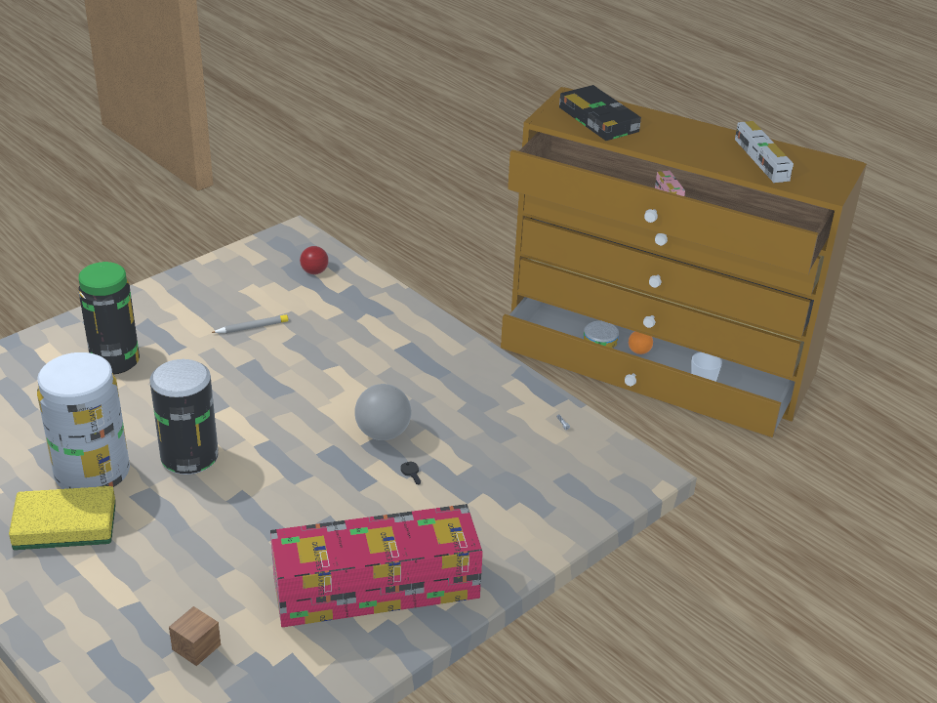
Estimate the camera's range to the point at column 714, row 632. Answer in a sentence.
The depth at the point at column 714, row 632 is 2.58 m.

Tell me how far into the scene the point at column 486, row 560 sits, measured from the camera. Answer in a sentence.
The camera sees the point at column 486, row 560 at a depth of 1.44 m.

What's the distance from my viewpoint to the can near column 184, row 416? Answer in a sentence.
The distance between the lens and the can near column 184, row 416 is 1.48 m.

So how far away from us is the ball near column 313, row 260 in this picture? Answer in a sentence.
Along the camera's viewing axis, the ball near column 313, row 260 is 1.84 m out.

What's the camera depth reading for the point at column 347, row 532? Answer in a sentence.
The distance between the lens and the point at column 347, row 532 is 1.37 m.

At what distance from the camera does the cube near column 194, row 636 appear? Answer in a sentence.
Measured from the camera, the cube near column 194, row 636 is 1.30 m away.

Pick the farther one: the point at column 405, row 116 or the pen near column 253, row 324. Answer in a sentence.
Between the point at column 405, row 116 and the pen near column 253, row 324, the more distant from the lens is the point at column 405, row 116.

